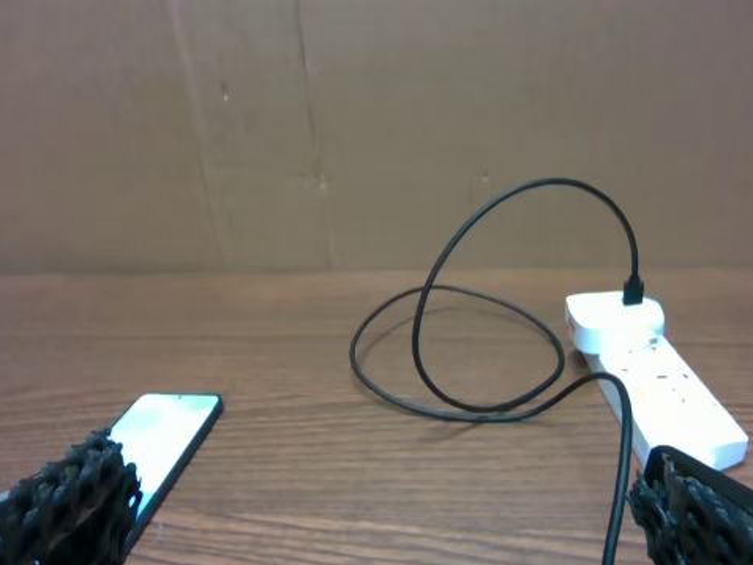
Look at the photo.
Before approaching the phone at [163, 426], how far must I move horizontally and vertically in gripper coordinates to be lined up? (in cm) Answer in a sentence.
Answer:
The alignment correction needed for the phone at [163, 426] in the gripper's frame is 17.7 cm to the left and 19.0 cm down.
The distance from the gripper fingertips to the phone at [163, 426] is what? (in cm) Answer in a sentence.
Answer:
The distance from the fingertips to the phone is 34.9 cm.
